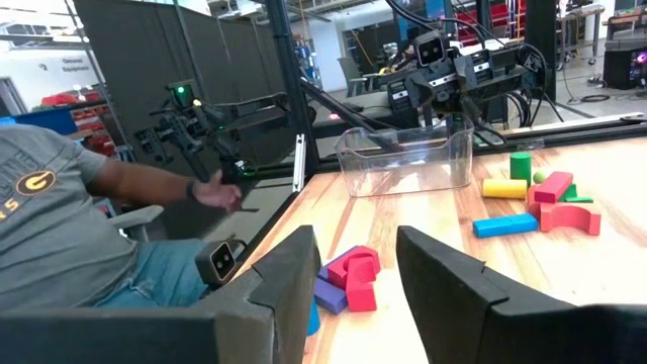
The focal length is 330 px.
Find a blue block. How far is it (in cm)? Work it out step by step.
Location: (516, 223)
Edge pixels: (474, 230), (536, 221)
Size in pixels = sqrt((536 - 474)^2 + (230 - 221)^2) = 63 px
Actual size: about 7.8 cm
Distance from the camera = focal length * actual size / size in pixels = 330 * 7.8 / 63 = 40.9 cm
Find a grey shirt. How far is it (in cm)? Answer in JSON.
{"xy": [66, 279], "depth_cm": 56.6}
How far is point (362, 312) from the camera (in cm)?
35.8
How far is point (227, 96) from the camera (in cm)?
242.0
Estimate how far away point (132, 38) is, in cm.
160.4
